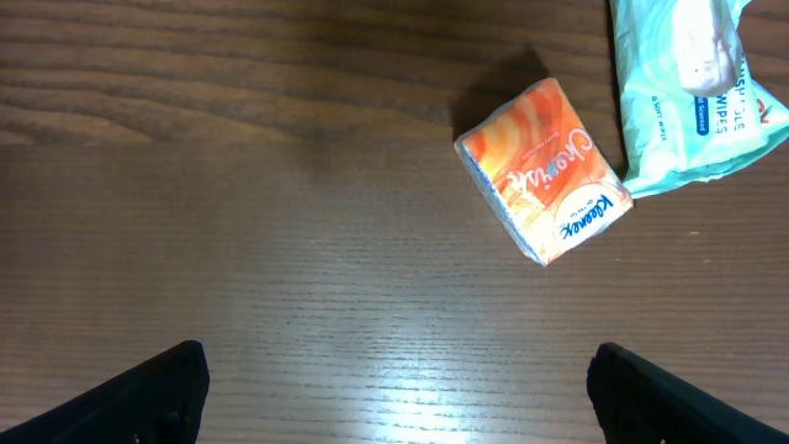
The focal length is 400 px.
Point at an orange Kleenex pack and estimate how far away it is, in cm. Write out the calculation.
Pixel: (557, 196)
Edges: (500, 107), (585, 239)
Size in the image = √((585 − 500)² + (239 − 107)²) = 157 px
Actual size ≈ 7.3 cm
Depth = focal length × actual size ÷ size in the image = 400 × 7.3 ÷ 157 = 18.6 cm
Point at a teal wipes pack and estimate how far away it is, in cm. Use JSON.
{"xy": [697, 137], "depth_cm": 18.0}
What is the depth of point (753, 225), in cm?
21.8
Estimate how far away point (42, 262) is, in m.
0.212
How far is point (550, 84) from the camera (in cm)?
17.8
